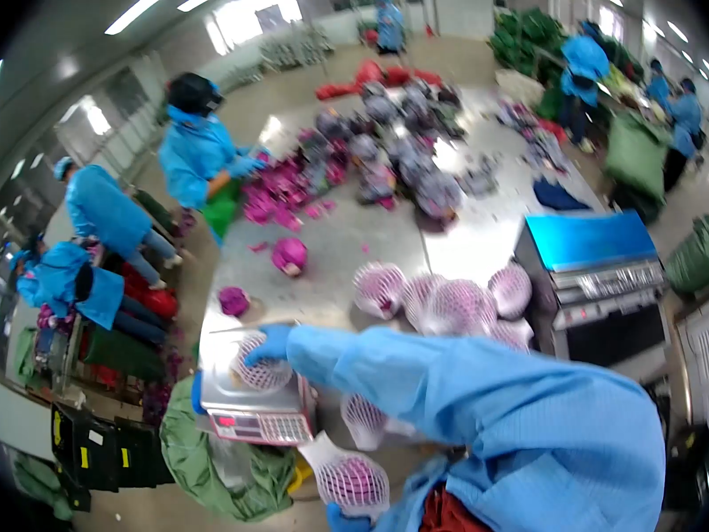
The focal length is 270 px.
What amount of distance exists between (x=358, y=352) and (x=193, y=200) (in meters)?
0.95

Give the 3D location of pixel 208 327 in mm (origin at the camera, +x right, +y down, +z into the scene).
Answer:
(-472, 195, 772)

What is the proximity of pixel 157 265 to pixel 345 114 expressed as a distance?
2037 millimetres

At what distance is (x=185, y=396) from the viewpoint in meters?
0.77

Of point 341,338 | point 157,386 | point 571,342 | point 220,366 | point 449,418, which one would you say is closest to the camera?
point 449,418

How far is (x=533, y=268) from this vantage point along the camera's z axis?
566mm

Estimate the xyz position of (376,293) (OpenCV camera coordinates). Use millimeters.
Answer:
(50, 64, 630)

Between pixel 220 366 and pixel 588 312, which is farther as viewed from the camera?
pixel 220 366

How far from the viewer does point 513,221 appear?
2.581 ft

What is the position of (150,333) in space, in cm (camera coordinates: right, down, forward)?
(-170.2, 55.2, 175.2)

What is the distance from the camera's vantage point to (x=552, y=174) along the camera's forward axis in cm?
81.9

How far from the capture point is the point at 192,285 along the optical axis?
1.86 meters

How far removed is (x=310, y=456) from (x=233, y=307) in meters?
0.51

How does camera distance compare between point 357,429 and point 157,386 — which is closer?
point 357,429

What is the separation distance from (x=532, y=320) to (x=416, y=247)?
1.312 ft

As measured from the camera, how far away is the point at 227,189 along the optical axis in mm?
1096

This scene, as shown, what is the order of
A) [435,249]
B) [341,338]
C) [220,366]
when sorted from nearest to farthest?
[341,338], [220,366], [435,249]

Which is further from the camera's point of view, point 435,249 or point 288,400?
point 435,249

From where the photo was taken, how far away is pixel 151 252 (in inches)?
76.34

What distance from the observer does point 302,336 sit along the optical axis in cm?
41.8

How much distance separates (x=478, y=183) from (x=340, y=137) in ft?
2.08

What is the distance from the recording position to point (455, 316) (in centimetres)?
49.4

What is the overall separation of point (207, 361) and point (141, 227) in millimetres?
2096
